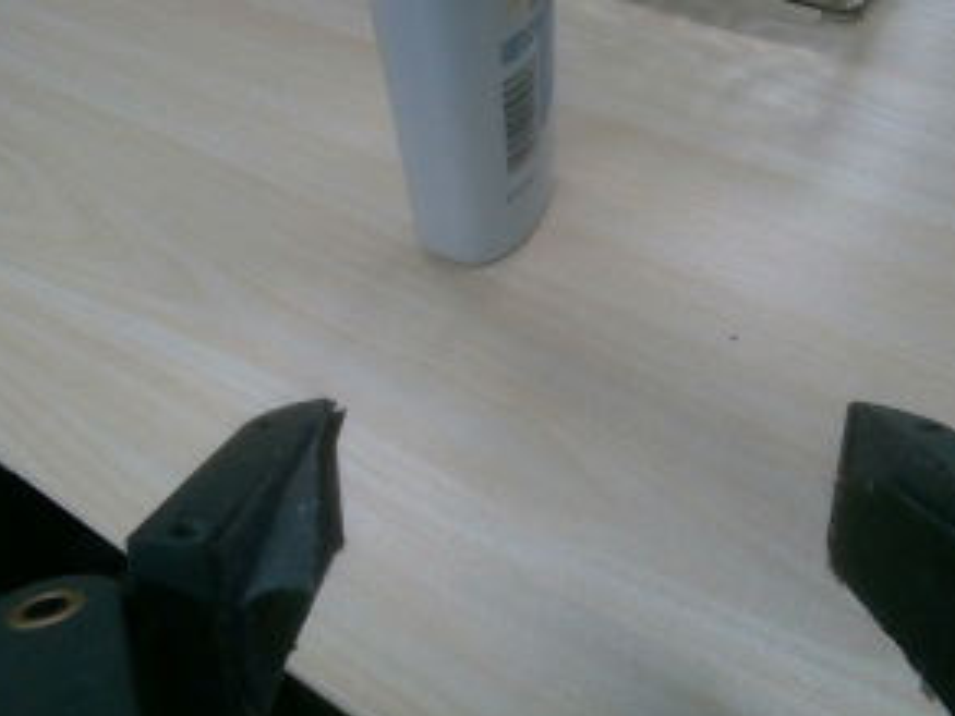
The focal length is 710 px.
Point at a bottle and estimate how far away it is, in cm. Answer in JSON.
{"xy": [466, 47], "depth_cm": 15.0}
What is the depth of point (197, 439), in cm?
17.2
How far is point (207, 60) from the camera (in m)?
0.269
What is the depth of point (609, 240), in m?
0.205
